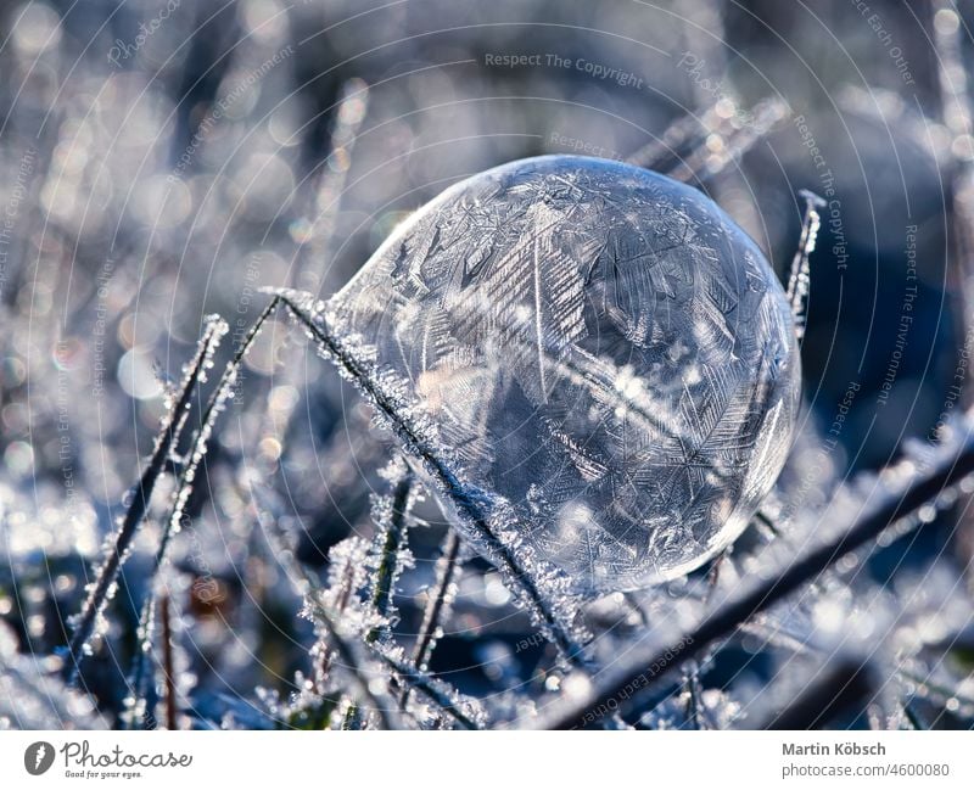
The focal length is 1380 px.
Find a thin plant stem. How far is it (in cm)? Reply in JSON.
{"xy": [139, 503], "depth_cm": 12.6}
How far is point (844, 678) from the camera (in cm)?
12.9
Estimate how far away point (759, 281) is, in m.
0.115
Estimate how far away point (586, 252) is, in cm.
11.2
